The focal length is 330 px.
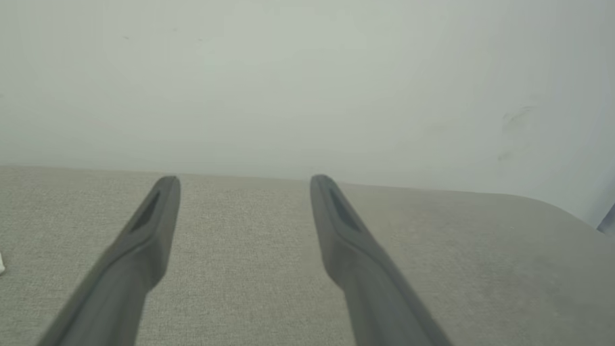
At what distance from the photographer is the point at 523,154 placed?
2.830ft

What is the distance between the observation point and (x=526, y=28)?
0.70 metres

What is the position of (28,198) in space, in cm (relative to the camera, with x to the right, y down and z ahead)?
(-31.4, 2.9, 32.6)

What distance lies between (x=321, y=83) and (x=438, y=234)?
33.0 centimetres

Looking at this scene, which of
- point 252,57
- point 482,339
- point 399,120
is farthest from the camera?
point 399,120

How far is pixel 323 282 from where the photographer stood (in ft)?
1.06

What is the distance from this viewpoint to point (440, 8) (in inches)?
24.65

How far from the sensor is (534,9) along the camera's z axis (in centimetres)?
68.6

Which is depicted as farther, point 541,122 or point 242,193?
point 541,122

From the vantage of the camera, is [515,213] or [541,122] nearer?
[515,213]

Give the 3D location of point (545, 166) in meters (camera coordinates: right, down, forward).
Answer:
(0.593, -0.018, 0.907)

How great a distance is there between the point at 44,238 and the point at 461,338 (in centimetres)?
39.0

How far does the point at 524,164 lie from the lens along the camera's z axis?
88.2 centimetres

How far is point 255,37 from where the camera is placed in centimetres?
54.7

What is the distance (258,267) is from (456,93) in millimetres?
594

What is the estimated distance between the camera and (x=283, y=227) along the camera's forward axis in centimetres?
38.5

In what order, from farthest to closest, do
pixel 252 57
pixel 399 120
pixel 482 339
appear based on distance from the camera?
pixel 399 120 → pixel 252 57 → pixel 482 339

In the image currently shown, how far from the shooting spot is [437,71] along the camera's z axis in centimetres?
68.5

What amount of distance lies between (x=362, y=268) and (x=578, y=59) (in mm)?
952

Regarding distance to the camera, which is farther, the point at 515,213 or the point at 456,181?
the point at 456,181

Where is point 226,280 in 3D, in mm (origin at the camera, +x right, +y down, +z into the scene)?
(-73, 97, 292)

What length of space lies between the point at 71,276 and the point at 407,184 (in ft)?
2.29

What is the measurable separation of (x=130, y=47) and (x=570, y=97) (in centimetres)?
94.6
